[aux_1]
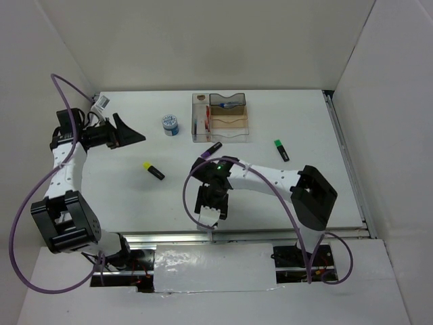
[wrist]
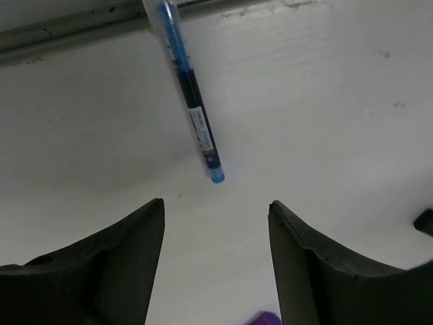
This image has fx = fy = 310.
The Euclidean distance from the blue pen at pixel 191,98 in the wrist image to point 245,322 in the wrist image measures 10.6 inches.
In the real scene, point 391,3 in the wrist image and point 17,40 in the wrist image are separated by 7.9 inches, point to point.
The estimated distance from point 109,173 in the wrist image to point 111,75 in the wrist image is 2.5 inches.
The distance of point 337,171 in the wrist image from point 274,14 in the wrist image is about 4.9 inches.
